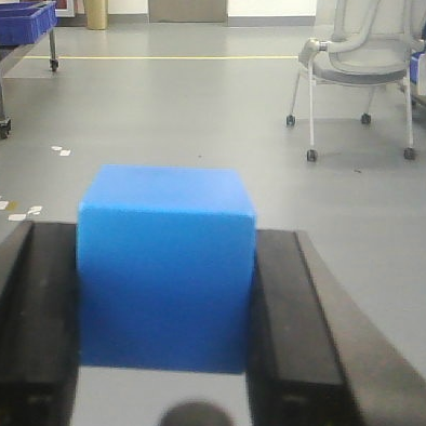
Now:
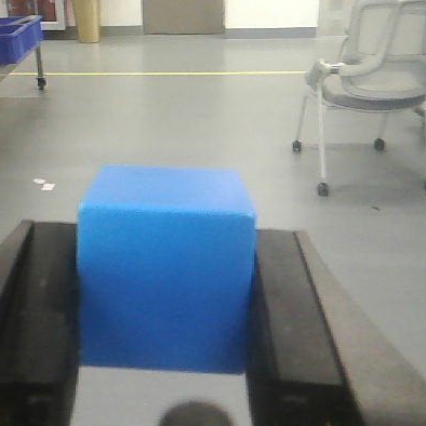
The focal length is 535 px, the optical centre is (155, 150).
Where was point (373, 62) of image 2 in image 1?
[357, 39]
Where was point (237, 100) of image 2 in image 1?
[237, 80]
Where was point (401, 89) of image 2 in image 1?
[383, 65]
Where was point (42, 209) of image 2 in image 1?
[60, 171]
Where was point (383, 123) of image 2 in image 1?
[369, 100]
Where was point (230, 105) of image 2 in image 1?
[231, 85]
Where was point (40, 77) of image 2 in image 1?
[53, 59]
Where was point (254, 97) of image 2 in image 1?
[253, 79]
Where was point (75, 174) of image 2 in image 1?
[89, 142]
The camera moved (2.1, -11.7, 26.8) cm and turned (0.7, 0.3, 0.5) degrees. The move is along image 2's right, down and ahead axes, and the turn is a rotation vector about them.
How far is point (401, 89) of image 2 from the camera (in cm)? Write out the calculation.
In image 1: (383, 65)
Lens distortion: small
Corrected for the turn = (383, 65) rotated by (-0.7, -0.3, -0.5) degrees = (379, 70)
Disparity in x = 379 - 401 = -22 px
Pixels from centre = 379 - 155 = 224 px
Depth = (focal length * move right - pixels from centre * move ahead) / disparity = (535 * 2.1 - 224 * 26.8) / (-22) = (1123.5 - 6003.2) / (-22) = -4879.7 / (-22) = 221.8 cm
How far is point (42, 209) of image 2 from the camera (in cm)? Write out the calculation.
In image 1: (60, 171)
Lens distortion: small
Corrected for the turn = (60, 171) rotated by (-0.7, -0.3, -0.5) degrees = (57, 178)
Disparity in y = 178 - 209 = -31 px
Pixels from centre = 178 - 150 = 28 px
Depth = (focal length * move down - pixels from centre * move ahead) / disparity = (535 * (-11.7) - 28 * 26.8) / (-31) = (-6259.5 - 750.4) / (-31) = -7009.9 / (-31) = 226.1 cm
